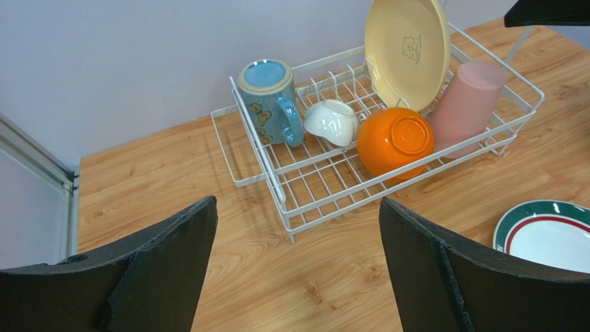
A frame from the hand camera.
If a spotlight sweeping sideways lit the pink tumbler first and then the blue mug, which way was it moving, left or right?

left

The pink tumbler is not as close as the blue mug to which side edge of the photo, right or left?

left

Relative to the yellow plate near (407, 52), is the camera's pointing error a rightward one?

no

